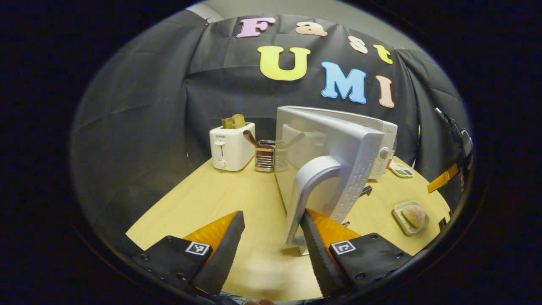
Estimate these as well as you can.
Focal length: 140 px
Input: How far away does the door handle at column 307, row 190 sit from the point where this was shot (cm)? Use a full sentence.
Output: In camera coordinates, the door handle at column 307, row 190 has a depth of 9.9 cm.
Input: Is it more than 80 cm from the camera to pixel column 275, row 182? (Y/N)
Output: N
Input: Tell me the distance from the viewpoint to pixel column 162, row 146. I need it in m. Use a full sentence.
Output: The camera is separated from pixel column 162, row 146 by 0.583 m.
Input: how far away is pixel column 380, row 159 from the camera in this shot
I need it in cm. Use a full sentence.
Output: Pixel column 380, row 159 has a depth from the camera of 38.4 cm.
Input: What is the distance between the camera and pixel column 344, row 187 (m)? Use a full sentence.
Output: The camera sees pixel column 344, row 187 at a depth of 0.093 m.
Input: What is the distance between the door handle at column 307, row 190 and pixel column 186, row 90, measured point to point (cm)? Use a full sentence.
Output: The estimated distance from pixel column 186, row 90 to the door handle at column 307, row 190 is 98.7 cm.
